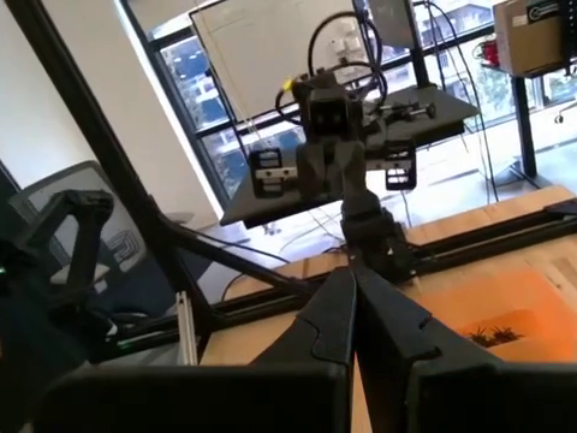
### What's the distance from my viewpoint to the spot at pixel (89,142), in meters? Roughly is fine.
0.64 m

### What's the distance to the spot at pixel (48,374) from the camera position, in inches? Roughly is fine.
88 in

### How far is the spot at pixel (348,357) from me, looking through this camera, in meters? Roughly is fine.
0.06 m

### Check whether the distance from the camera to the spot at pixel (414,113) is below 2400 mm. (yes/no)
yes

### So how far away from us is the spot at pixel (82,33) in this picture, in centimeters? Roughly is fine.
332 cm

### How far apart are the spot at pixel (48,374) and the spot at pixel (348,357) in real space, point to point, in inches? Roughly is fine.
106 in

